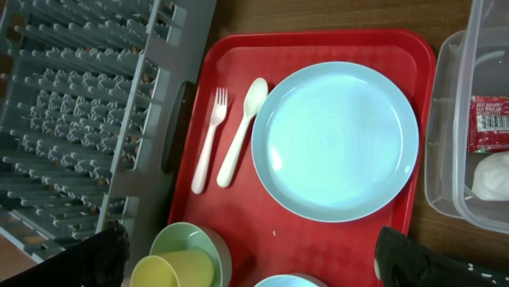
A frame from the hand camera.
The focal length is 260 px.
**What vertical offset, in the gripper frame, lies between the yellow cup and the gripper's approach axis? Reply in plain English.**
The yellow cup is 18.0 centimeters down.

**how far left-right is the red tray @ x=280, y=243 relative to the hand
Reply in plain English.**
That's 3.4 centimeters to the right.

**For alignment with the plate @ x=335, y=140, what lateral step should the arm take? Reply in plain English.**
About 9.6 centimeters to the right, I think.

**Homework: given the wrist camera view, must the robot's hand move up or down to point directly at the red tray? Reply in plain English.**
Needs to go down.

